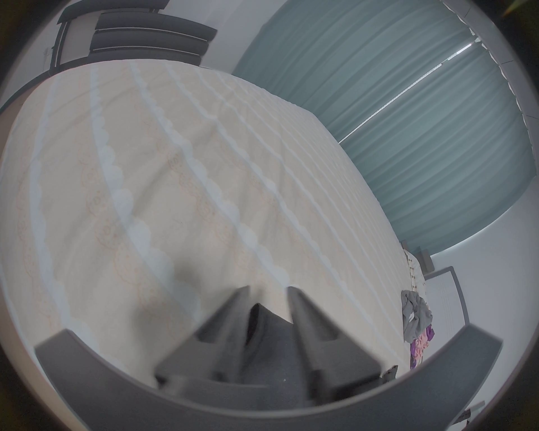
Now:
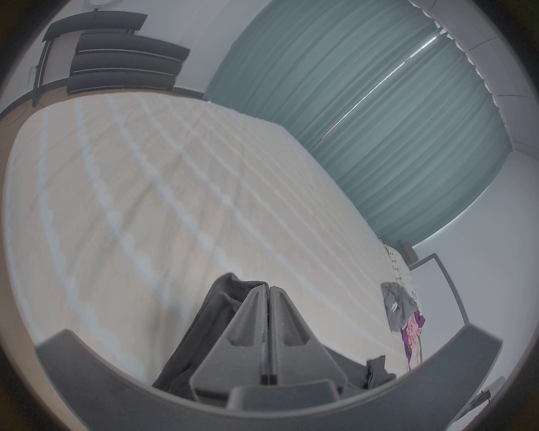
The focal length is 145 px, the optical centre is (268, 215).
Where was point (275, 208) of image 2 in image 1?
[318, 200]
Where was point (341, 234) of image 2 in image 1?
[372, 235]
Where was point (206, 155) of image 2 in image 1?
[243, 130]
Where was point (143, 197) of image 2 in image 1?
[165, 171]
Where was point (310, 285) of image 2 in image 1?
[350, 292]
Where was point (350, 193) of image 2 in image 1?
[376, 192]
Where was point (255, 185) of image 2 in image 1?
[297, 171]
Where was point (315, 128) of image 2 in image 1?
[345, 119]
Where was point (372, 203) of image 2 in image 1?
[396, 205]
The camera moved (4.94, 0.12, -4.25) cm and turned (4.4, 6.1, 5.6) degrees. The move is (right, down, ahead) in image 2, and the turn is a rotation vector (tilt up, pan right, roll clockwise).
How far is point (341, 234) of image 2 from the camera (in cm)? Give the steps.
Match in image 1: (372, 235)
Lens distortion: too large to triangulate
Estimated depth ≈ 51.5 cm
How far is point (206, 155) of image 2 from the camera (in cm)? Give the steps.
Match in image 1: (243, 130)
Lens distortion: too large to triangulate
Estimated depth ≈ 27.6 cm
